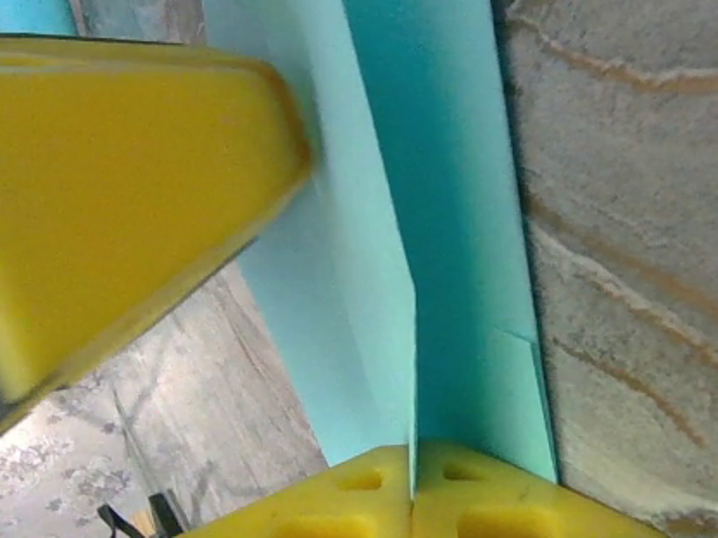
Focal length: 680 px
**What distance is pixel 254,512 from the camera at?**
About 7.5 cm.

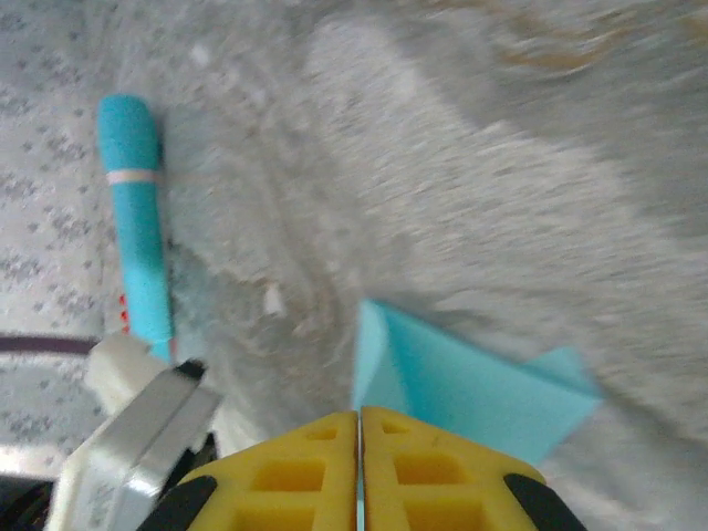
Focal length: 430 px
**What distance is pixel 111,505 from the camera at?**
About 13.1 cm.

